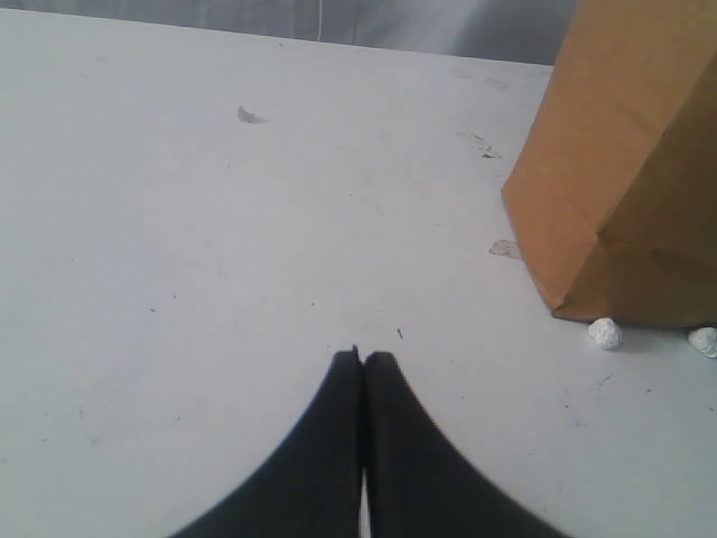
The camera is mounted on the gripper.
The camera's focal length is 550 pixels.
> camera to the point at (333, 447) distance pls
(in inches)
3.1 inches
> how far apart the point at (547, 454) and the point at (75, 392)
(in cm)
23.6 centimeters
